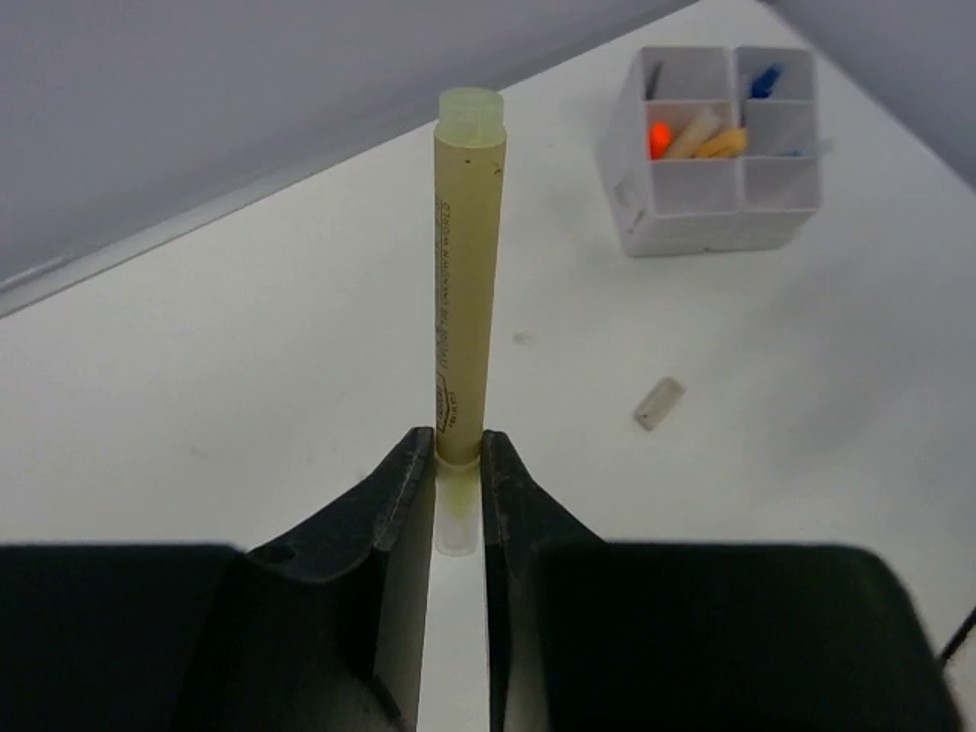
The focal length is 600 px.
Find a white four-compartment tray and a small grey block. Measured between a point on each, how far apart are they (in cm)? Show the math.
White four-compartment tray: at (702, 229), depth ≈ 59.2 cm
Small grey block: at (659, 403), depth ≈ 56.0 cm
Offset across the image ≈ 18.0 cm
Depth offset = 59.2 - 56.0 = 3.2 cm
Straight-line distance = √(offset across the image² + depth offset²) = √(18.0² + 3.2²) = 18.3 cm
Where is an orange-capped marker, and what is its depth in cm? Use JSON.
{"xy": [659, 138], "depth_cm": 56.8}
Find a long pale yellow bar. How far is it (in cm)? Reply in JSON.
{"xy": [465, 275], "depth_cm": 10.6}
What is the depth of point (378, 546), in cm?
7.8
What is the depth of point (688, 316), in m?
0.606
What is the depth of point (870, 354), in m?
0.624
